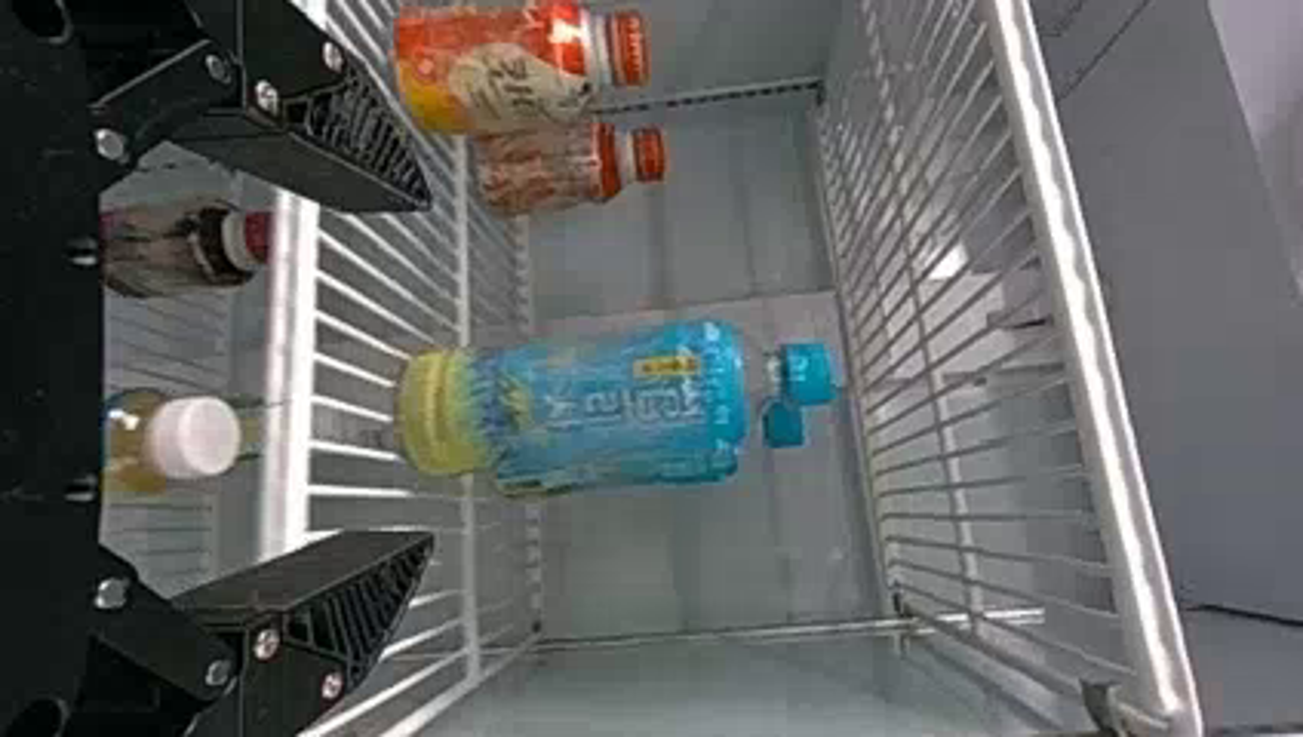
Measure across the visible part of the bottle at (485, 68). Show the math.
Physical span: about 12.7 cm
Endpoints: (398, 72), (647, 62)
Apparent span = sqrt((647 - 398)^2 + (72 - 62)^2) = 249 px
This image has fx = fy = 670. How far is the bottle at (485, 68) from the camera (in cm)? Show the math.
Distance = focal length * physical span / apparent span = 670 * 12.7 / 249 = 34.2 cm
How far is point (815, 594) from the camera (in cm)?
54.9
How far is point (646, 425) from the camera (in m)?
0.305
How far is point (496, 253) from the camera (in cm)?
53.0
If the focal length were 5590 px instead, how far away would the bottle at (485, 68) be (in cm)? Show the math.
Distance = focal length * physical span / apparent span = 5590 * 12.7 / 249 = 285.1 cm
